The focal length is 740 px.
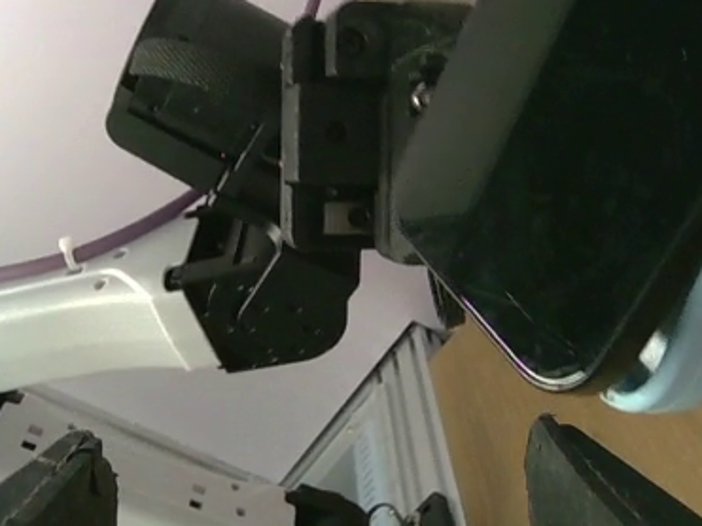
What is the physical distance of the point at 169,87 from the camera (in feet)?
0.845

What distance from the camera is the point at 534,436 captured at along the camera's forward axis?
0.093 meters

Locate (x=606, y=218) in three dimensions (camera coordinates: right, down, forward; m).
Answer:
(0.037, -0.007, 0.108)

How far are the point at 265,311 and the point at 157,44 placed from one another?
11.6 cm

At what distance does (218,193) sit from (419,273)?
0.491 metres

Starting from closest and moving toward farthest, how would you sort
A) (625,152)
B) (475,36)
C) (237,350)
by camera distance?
1. (625,152)
2. (475,36)
3. (237,350)

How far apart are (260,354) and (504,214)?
222mm

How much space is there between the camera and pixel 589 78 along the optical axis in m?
0.108

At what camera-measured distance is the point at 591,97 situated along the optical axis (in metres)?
0.108

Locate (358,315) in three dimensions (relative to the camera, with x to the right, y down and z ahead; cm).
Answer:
(0.7, 5.4, 79.0)

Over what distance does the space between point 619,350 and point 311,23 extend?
121 millimetres

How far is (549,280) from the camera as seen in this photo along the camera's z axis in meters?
0.114

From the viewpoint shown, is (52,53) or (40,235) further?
(40,235)

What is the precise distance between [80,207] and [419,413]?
0.376m

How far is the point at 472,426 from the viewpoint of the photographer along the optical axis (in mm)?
632

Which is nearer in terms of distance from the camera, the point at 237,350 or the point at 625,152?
the point at 625,152

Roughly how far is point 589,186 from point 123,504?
1.299 ft

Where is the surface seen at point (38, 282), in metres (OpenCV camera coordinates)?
(-0.145, 0.009, 0.340)

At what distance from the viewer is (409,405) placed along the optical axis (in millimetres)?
734

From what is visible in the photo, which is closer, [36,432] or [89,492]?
[89,492]

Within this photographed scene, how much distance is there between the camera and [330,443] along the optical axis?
2.772ft

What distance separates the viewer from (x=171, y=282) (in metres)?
0.317

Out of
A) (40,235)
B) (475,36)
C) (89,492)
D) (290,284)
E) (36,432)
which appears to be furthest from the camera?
(40,235)
